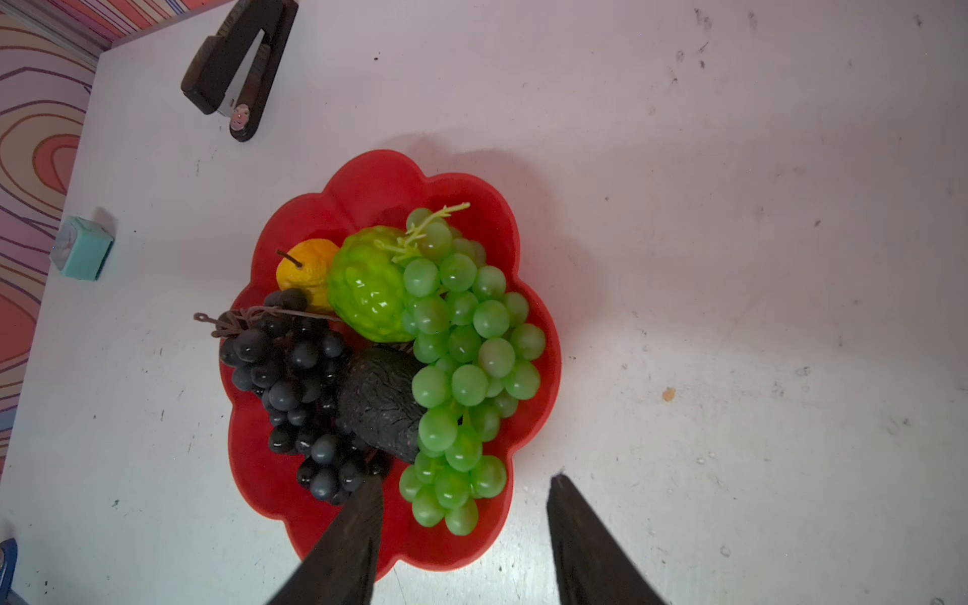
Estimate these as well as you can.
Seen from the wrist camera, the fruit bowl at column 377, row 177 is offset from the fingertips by 6.0 centimetres left.
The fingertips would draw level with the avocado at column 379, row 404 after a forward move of 9.4 centimetres.
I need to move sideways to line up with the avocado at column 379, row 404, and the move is 4.9 centimetres left.
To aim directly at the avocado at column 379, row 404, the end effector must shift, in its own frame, down.
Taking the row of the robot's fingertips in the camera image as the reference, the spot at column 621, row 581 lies below it.
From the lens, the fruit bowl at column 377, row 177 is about 24.3 centimetres away.
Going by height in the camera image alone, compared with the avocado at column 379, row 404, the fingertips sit lower.
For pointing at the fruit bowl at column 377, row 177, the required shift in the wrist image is up.
